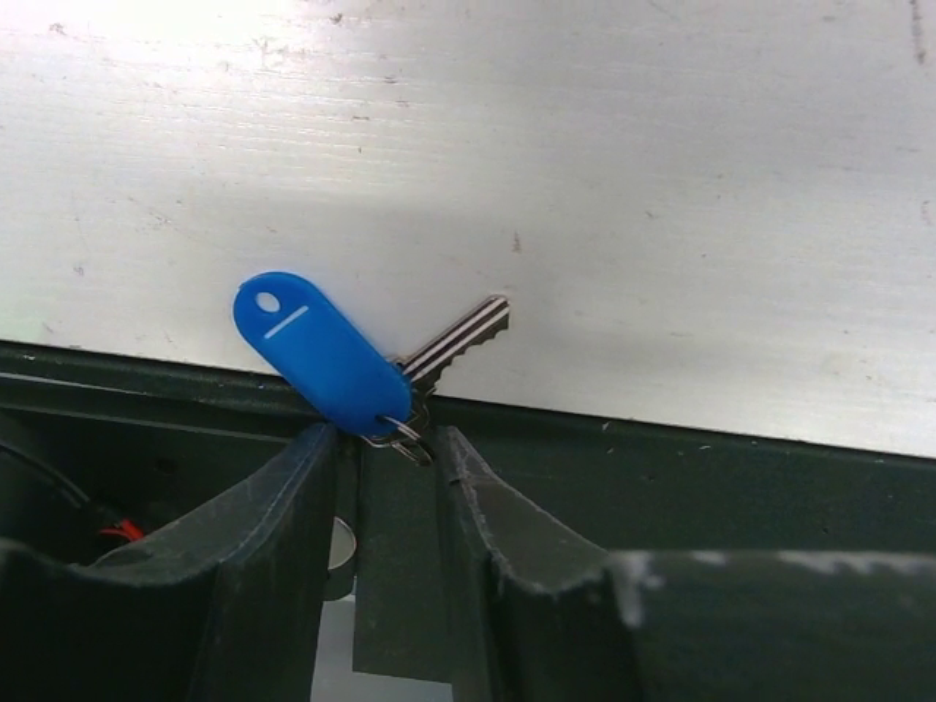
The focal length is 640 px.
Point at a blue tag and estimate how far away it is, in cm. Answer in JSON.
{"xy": [294, 328], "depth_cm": 13.7}
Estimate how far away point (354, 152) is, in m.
0.117
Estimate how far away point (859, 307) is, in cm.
12.8
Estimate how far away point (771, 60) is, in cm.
10.2
